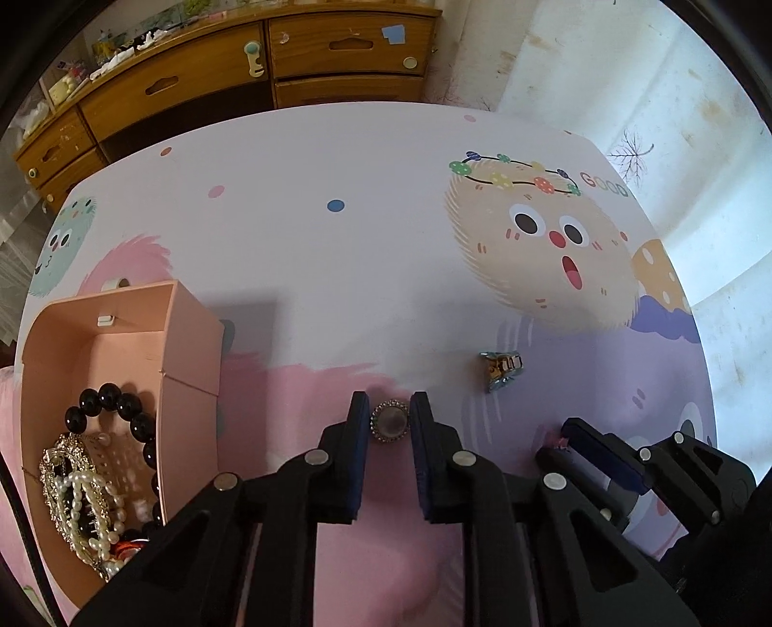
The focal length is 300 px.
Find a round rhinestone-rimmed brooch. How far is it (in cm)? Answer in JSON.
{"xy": [390, 423], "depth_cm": 12.6}
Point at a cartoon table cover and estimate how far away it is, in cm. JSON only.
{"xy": [338, 250], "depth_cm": 15.7}
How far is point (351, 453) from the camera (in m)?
0.083
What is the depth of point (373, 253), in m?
0.158
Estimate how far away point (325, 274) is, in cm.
15.1
